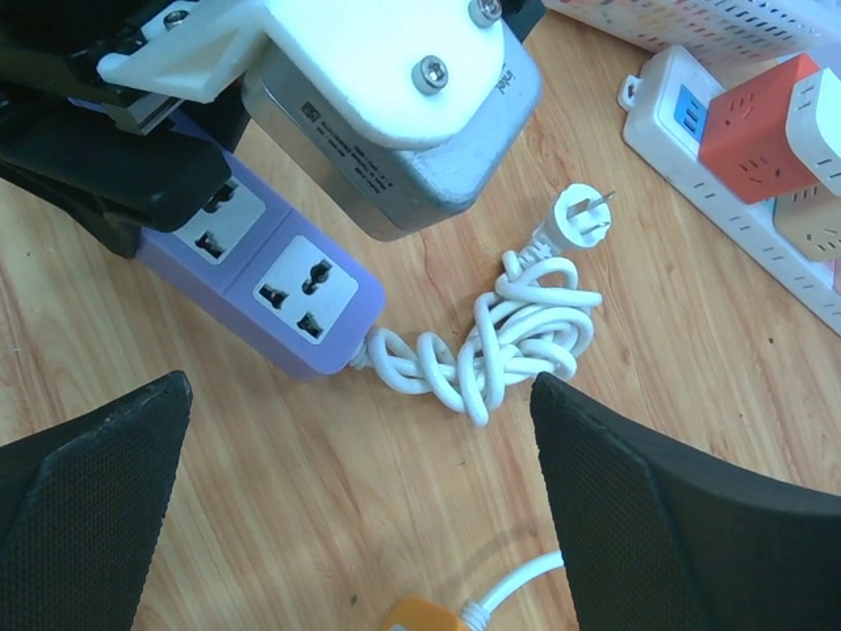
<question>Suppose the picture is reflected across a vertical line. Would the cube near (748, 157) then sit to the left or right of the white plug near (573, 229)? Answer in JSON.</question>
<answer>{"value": "left"}</answer>
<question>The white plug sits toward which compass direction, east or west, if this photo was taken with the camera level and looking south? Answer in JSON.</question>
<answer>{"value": "west"}</answer>
